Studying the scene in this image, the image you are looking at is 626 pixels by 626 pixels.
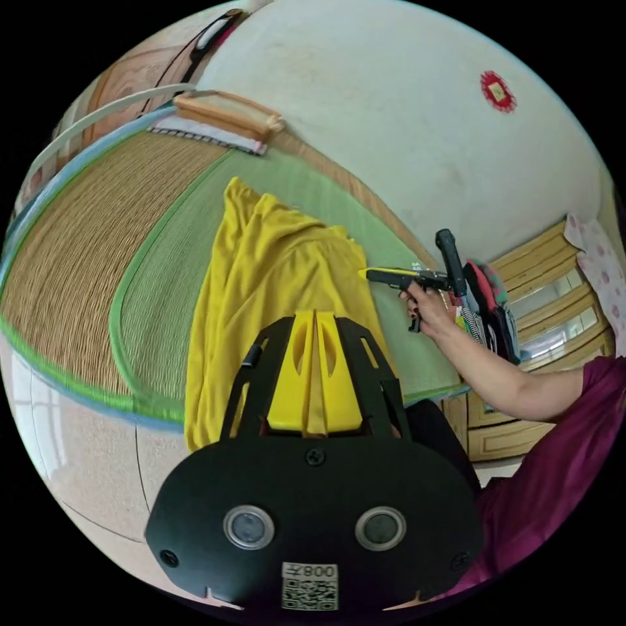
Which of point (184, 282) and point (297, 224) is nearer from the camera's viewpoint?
point (184, 282)

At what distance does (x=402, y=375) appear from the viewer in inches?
17.32

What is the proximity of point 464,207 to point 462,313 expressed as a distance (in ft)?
2.70

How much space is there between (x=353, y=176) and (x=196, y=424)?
1200mm

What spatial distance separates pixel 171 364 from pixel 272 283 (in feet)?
0.58

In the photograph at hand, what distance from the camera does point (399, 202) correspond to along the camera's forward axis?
1007 millimetres

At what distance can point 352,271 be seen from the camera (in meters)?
0.43

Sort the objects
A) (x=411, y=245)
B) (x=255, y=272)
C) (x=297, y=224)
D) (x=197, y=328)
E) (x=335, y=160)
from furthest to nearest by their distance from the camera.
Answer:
1. (x=411, y=245)
2. (x=335, y=160)
3. (x=297, y=224)
4. (x=255, y=272)
5. (x=197, y=328)

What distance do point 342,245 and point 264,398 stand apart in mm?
442

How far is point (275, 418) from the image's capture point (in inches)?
2.44

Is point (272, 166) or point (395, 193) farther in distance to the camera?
point (395, 193)

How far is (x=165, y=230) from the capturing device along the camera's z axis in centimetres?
20.2

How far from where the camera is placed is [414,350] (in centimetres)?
53.3

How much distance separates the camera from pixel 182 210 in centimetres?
22.9

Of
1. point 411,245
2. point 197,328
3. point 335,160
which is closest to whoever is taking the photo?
point 197,328

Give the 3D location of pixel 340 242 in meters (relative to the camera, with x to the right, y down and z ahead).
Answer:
(0.058, -0.194, 0.441)

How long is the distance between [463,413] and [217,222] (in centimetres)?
221.8

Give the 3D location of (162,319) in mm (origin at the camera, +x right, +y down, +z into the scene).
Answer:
(-184, 1, 172)

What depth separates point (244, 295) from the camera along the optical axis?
235 millimetres

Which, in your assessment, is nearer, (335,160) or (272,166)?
(272,166)

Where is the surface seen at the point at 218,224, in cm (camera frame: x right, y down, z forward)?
(-17.0, -16.1, 26.4)

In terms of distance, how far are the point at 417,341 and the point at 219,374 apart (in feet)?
1.95

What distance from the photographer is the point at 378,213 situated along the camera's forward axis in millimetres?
843
